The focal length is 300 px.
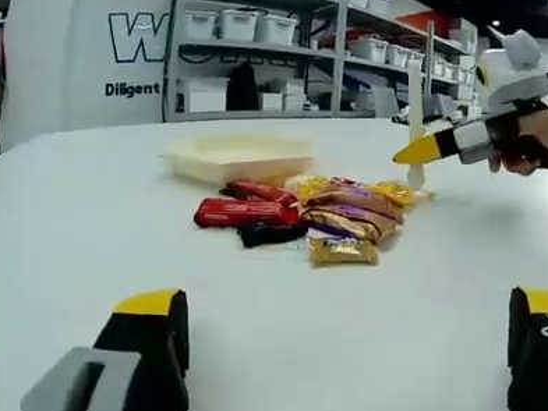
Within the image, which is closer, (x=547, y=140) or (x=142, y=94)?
(x=547, y=140)

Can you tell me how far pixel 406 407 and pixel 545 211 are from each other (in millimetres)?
303

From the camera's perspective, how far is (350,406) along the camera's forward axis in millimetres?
89

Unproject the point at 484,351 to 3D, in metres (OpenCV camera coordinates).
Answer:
(0.089, 0.073, 0.098)

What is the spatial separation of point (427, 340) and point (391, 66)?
3094 millimetres

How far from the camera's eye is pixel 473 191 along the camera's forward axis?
30.9 centimetres

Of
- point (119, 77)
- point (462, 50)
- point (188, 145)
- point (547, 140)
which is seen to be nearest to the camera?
point (547, 140)

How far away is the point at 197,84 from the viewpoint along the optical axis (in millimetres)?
2134

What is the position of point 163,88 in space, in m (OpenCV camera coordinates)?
(-1.055, -0.998, 2.411)

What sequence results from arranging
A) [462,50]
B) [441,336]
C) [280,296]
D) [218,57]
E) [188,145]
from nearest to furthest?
1. [441,336]
2. [280,296]
3. [188,145]
4. [218,57]
5. [462,50]

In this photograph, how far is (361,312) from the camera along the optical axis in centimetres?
14.0

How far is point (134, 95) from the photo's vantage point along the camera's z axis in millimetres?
2302

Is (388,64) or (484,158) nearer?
(484,158)

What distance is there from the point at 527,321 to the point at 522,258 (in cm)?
14.0

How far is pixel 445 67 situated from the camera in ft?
10.288

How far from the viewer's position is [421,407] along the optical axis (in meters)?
0.081

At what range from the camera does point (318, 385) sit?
0.101 meters

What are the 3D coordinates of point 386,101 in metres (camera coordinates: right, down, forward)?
(1.106, -1.042, 2.648)

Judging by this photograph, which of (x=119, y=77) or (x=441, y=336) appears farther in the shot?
(x=119, y=77)

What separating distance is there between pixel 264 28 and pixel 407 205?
2.277 m

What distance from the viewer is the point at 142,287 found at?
158 millimetres

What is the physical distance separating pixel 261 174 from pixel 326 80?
3.015 m

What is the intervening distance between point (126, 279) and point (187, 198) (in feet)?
0.477
